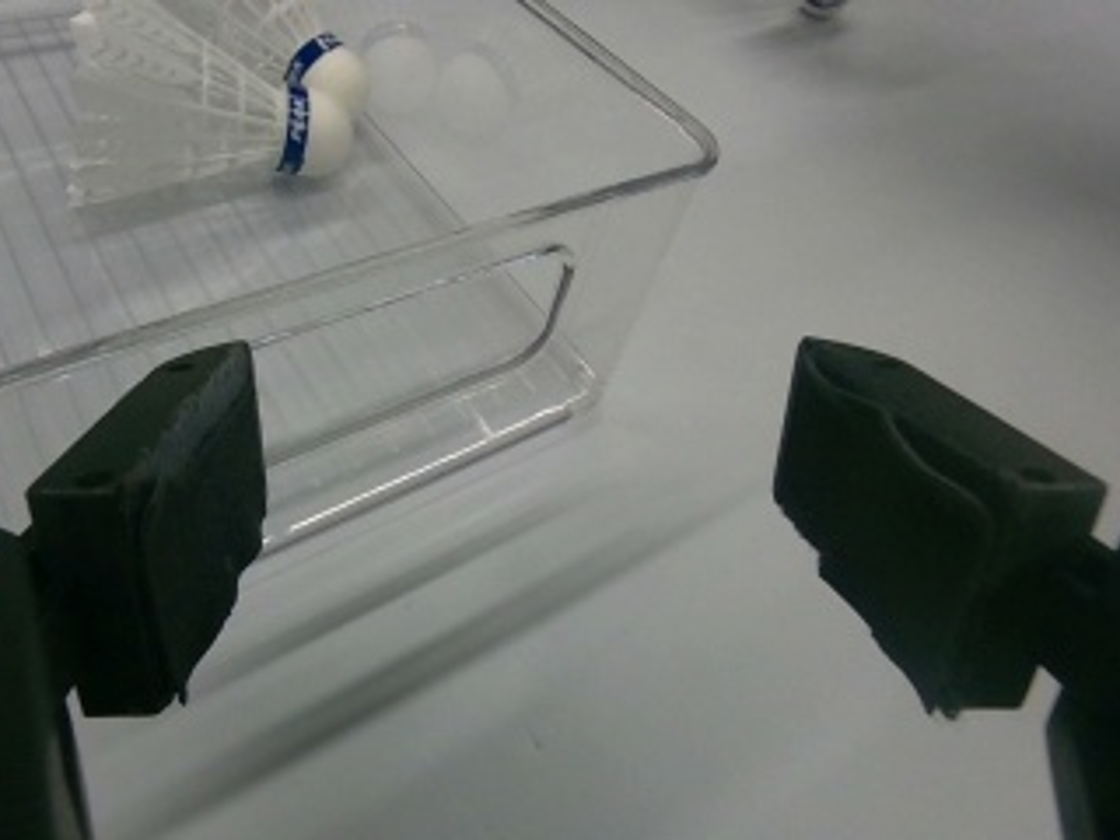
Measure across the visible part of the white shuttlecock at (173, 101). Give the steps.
Physical size ≈ 7.1 cm
Opposite edges: (75, 101), (330, 101)
Size in pixels = 330 - 75 = 255 px
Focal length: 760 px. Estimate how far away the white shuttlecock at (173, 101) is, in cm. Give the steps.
Depth = focal length × physical size / size in pixels = 760 × 7.1 / 255 = 21.2 cm
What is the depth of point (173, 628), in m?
0.076
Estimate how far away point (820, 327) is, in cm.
23.8
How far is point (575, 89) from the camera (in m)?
0.174
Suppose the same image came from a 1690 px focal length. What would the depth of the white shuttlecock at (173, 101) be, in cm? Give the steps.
Depth = focal length × physical size / size in pixels = 1690 × 7.1 / 255 = 47.1 cm
